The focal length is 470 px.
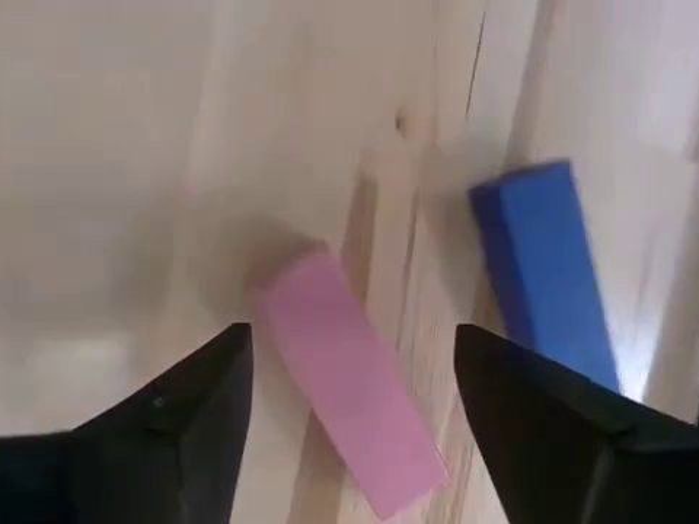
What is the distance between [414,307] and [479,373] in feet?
0.147

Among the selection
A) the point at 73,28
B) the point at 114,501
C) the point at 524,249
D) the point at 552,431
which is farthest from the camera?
the point at 524,249

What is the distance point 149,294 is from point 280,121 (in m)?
0.056

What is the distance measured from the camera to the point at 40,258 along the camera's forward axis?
109 millimetres

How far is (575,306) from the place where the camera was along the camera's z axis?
13.5 cm

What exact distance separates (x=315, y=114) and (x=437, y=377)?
8.4 cm

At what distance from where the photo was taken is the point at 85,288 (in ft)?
0.371

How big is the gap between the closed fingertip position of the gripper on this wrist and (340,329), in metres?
0.011

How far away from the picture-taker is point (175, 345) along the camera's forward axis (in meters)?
0.121

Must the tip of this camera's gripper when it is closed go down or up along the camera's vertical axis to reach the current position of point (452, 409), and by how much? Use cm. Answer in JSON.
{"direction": "down", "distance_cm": 2.6}

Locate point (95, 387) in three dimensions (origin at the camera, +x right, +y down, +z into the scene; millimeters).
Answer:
(-65, 32, 116)

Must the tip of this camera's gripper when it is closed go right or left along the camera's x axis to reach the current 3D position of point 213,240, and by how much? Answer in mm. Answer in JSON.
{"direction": "left", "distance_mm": 40}

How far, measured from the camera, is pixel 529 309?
13.1 cm

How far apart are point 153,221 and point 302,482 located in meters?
0.084

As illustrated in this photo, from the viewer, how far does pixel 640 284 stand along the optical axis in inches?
6.29

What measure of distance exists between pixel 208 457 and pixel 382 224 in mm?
80

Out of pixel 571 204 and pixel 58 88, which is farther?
pixel 571 204

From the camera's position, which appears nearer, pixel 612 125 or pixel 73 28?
pixel 73 28

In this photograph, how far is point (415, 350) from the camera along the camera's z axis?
14.0 centimetres

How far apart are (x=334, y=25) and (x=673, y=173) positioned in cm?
12.0

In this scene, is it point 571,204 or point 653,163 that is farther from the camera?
point 653,163

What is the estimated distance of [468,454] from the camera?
5.84 inches

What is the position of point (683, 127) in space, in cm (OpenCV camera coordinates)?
(10.8, -4.4, 15.8)

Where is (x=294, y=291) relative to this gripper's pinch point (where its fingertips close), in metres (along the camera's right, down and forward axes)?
(-0.018, -0.012, 0.005)

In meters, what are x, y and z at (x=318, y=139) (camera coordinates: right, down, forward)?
(-0.008, -0.033, 0.125)

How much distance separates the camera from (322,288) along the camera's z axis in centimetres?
11.6

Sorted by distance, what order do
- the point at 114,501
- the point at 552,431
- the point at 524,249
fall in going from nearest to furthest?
1. the point at 114,501
2. the point at 552,431
3. the point at 524,249
